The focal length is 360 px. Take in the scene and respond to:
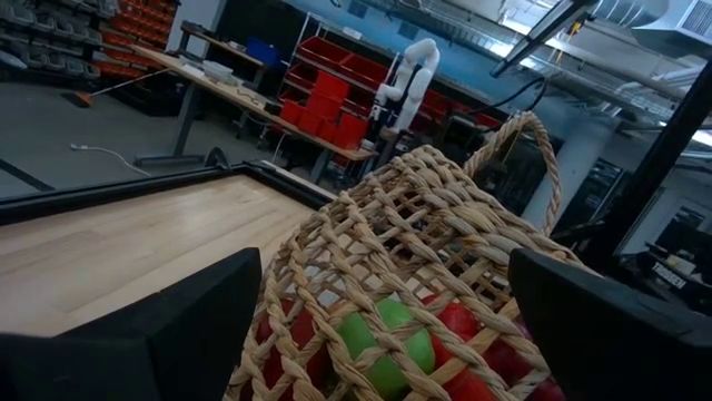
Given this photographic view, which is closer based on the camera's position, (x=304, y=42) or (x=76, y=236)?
(x=76, y=236)

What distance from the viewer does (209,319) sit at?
76 millimetres

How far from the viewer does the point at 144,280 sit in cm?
35.4

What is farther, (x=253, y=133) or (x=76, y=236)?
(x=253, y=133)

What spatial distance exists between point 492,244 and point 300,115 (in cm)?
230.5

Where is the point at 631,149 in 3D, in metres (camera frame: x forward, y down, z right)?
(4.367, -0.665, 3.338)

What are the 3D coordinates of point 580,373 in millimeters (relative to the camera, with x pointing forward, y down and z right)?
(79, 37, 49)

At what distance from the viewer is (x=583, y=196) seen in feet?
14.749

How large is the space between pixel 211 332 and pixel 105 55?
14.777 feet

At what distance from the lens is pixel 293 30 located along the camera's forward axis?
13.906 ft

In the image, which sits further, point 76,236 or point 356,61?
point 356,61

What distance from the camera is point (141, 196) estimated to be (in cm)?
49.9

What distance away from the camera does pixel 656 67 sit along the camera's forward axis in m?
3.396

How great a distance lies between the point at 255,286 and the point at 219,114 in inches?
186.79

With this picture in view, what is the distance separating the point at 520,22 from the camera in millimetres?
3717

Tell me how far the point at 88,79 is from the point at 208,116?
3.979ft

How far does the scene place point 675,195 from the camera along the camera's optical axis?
410.5 cm
